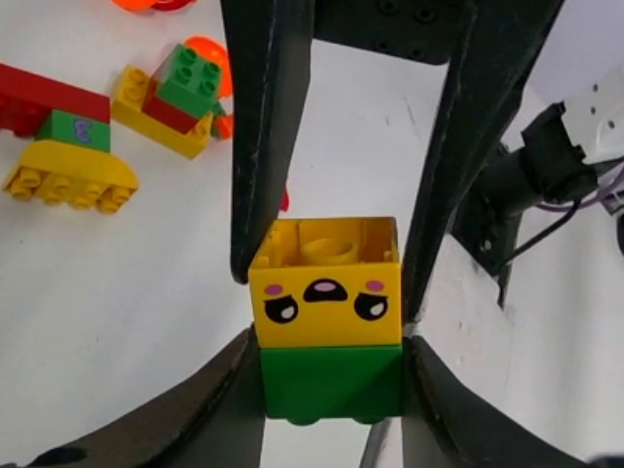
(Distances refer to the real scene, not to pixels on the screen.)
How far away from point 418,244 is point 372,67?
0.530 m

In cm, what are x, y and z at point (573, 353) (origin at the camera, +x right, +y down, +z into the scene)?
(30.6, 14.0, 68.6)

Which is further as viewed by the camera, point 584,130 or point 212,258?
point 584,130

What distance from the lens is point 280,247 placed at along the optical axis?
0.486ft

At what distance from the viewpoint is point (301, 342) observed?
13.3 cm

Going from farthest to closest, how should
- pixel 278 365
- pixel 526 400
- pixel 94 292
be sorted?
pixel 526 400 > pixel 94 292 > pixel 278 365

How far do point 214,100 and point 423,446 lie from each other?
1.073ft

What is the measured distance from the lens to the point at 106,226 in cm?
37.1

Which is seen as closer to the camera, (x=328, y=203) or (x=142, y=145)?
(x=142, y=145)

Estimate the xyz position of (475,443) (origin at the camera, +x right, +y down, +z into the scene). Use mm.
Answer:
(22, 28, 79)

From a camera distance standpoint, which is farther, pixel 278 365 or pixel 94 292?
pixel 94 292

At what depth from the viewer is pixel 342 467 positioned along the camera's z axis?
0.410 meters

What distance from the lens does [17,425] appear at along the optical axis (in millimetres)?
298

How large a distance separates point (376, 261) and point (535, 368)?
0.544 metres

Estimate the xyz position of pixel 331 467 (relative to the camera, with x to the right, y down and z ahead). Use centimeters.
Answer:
(1.3, 15.8, 40.4)

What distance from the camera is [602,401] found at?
688 millimetres

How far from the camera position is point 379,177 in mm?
567

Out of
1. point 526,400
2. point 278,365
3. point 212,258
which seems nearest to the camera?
point 278,365

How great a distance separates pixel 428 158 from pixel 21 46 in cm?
33.4

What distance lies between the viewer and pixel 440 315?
537mm

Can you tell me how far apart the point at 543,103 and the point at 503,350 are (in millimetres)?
446

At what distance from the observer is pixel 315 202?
0.497 meters

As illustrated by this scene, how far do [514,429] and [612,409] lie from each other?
2.364 ft
